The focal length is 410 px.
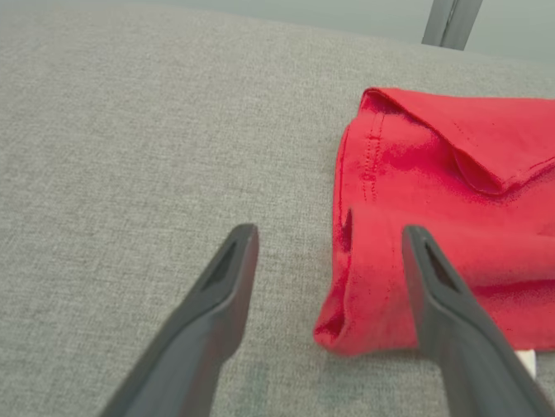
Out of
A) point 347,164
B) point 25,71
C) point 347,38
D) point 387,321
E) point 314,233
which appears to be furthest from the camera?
point 347,38

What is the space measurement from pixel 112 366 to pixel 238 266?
8.1 centimetres

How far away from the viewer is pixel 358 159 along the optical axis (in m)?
0.20

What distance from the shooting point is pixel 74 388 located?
137mm

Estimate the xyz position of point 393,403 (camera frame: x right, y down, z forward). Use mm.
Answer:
(41, 68, 136)

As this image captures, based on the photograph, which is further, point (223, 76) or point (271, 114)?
point (223, 76)

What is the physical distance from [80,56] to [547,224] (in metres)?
0.31

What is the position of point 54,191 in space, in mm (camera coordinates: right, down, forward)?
(-101, -8, 194)

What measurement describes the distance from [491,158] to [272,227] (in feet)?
0.38

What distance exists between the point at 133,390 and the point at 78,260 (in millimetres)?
116

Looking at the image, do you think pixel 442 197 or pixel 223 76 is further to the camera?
pixel 223 76

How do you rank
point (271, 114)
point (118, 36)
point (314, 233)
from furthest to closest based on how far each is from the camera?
point (118, 36) → point (271, 114) → point (314, 233)

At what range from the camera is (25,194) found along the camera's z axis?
0.19 meters

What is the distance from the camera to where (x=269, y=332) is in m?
0.15

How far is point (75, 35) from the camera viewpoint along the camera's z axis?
0.32 meters

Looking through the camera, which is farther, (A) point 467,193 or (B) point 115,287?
(A) point 467,193

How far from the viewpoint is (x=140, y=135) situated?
0.23 m

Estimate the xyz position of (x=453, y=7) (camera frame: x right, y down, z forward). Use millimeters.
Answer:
(280, -320, 612)

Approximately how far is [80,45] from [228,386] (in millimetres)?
274

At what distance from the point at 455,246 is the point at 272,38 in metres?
0.26

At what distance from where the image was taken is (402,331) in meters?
0.14

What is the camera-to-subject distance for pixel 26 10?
0.36 metres

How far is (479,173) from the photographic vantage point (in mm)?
195
